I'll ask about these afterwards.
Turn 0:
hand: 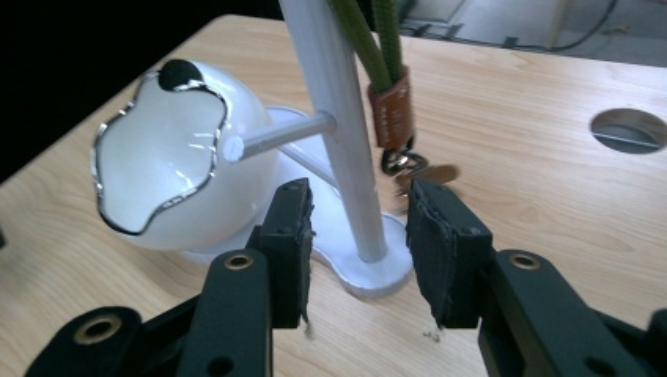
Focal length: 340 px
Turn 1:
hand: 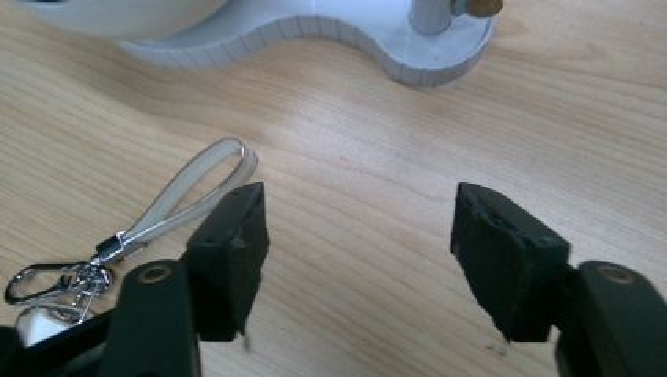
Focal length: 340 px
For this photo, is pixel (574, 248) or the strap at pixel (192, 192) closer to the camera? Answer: Pixel (574, 248).
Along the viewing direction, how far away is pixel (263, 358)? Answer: About 6.2 inches.
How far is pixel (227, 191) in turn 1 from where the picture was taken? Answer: About 6.8 inches.
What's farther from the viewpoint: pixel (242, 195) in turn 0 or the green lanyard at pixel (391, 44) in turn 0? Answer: Pixel (242, 195) in turn 0.
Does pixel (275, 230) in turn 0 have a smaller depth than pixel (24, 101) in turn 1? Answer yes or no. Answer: Yes.
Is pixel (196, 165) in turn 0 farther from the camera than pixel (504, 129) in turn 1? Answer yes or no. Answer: Yes.
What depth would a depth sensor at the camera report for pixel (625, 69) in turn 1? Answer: About 6.2 inches.
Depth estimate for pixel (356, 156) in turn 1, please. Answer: About 6.6 inches.
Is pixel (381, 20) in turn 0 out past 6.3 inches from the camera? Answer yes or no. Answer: No.
